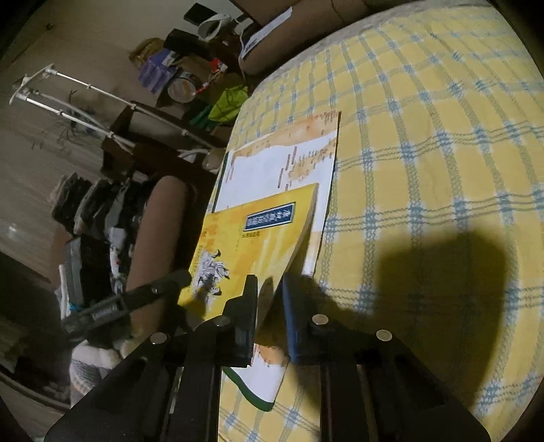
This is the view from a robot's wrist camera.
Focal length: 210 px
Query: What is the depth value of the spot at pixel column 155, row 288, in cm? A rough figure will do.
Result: Depth: 17 centimetres.
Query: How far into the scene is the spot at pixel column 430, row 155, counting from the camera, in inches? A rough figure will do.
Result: Approximately 4 inches.
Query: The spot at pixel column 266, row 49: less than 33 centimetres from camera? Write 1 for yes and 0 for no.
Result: 0
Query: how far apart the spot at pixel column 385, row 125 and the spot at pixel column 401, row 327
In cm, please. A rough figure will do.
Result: ~14 centimetres
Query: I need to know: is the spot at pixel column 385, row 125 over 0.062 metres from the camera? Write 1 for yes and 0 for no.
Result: 1
